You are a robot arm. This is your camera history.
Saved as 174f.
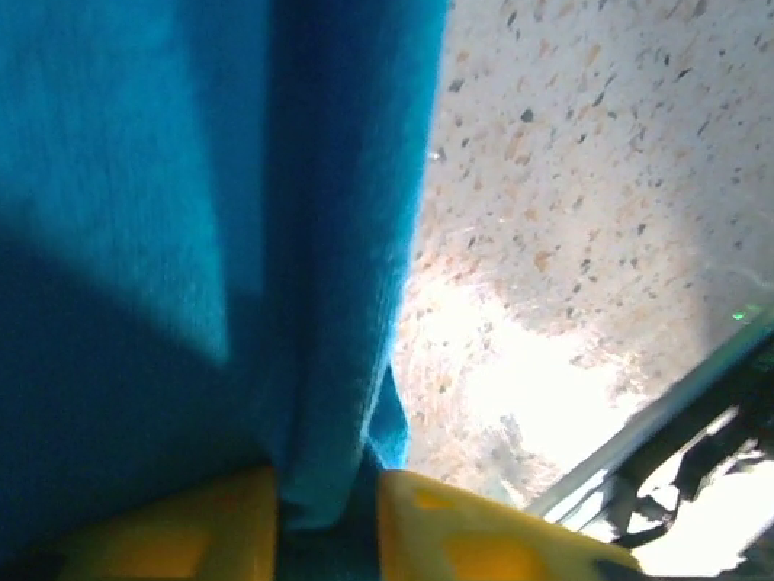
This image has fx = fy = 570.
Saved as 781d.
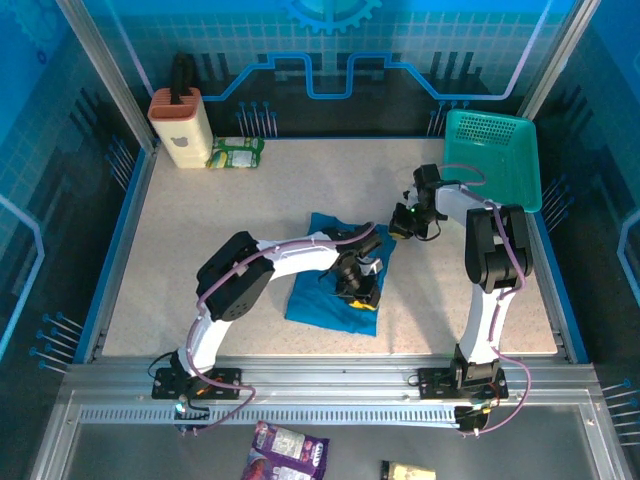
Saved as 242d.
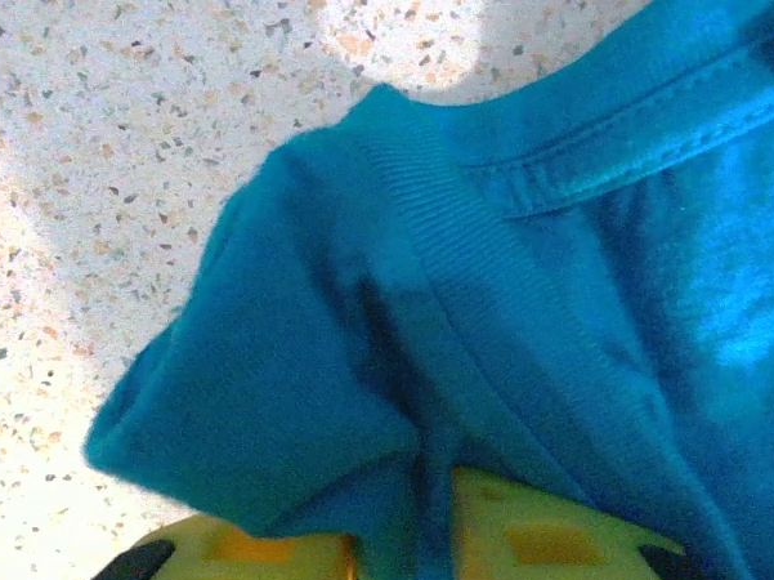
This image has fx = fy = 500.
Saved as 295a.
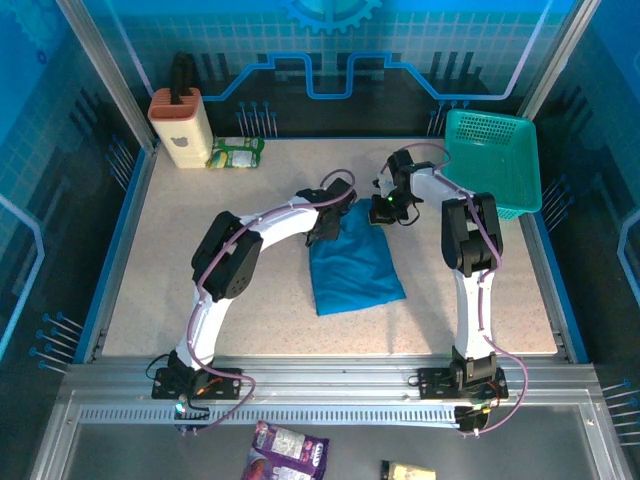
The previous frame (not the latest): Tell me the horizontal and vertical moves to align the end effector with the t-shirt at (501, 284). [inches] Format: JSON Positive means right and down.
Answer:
{"right_in": 0.6, "down_in": -1.5}
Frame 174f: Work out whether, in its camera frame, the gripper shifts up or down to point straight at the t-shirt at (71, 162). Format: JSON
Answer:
{"result": "up"}
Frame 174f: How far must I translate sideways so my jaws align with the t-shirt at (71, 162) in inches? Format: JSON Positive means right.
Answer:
{"right_in": -1.0}
